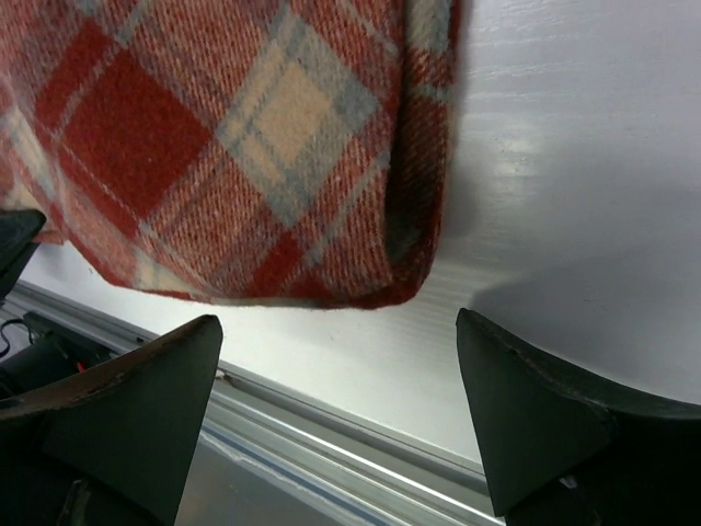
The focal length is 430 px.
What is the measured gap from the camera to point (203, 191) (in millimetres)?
137

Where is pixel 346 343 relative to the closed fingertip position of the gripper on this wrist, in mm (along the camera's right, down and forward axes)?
(2, 16, 49)

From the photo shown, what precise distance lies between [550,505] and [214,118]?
0.425ft

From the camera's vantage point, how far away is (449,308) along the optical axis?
153mm

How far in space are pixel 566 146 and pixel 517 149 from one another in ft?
0.039

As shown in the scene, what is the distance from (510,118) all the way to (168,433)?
0.116m

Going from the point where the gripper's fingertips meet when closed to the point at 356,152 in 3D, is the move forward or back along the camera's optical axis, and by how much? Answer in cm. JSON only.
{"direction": "back", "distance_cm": 3.3}

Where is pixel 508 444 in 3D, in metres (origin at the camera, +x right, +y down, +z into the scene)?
(0.037, 0.042, 0.101)

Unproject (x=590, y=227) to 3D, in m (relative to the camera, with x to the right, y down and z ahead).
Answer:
(0.062, -0.010, 0.111)

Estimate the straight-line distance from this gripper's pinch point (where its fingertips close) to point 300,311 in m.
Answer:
0.060

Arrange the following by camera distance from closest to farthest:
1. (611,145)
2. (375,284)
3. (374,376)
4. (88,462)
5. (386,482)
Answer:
(88,462), (611,145), (375,284), (374,376), (386,482)

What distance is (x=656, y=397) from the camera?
0.245ft

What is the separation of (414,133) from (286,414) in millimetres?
214

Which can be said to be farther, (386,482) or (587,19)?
(386,482)

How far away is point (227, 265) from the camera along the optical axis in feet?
0.462

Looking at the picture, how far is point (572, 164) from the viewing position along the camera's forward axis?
106mm

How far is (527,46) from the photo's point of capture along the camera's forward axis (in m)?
0.098

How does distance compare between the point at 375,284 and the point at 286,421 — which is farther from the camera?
the point at 286,421

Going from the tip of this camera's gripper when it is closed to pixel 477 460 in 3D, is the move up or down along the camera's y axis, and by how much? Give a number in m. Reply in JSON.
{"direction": "down", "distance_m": 0.066}

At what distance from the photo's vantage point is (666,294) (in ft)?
0.358

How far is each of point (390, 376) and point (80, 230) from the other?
14.3 cm

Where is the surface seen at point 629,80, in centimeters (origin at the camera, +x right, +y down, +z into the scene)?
(5.9, -4.0, 9.1)

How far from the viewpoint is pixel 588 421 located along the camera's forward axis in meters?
0.066

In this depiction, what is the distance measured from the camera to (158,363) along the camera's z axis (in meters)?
0.101

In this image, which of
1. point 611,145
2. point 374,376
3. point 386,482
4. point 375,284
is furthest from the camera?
point 386,482

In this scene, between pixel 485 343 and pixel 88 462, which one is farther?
pixel 485 343

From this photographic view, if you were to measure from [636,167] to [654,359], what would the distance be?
0.057m
